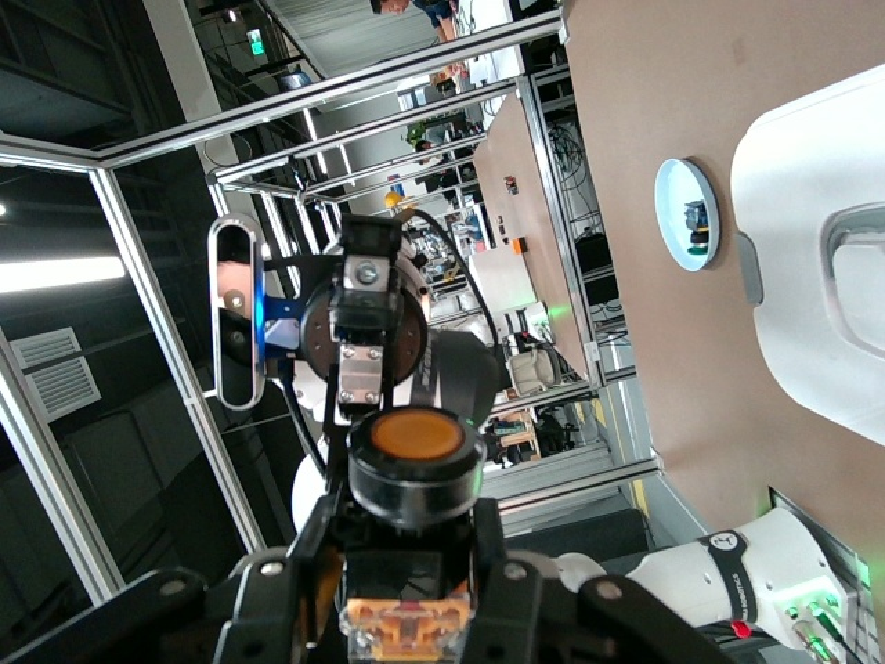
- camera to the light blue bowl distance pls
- 832 mm
